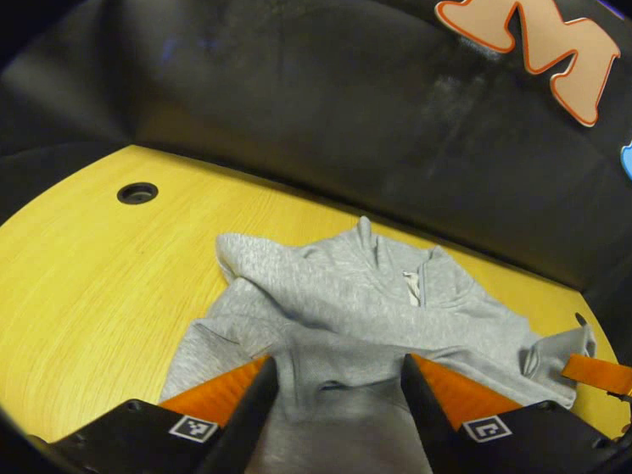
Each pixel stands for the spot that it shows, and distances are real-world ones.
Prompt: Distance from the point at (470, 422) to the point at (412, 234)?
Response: 35.1 centimeters

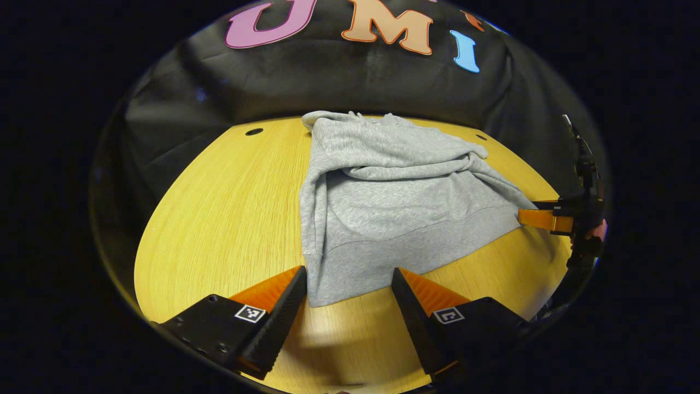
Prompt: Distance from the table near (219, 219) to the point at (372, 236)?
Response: 18.3 centimeters

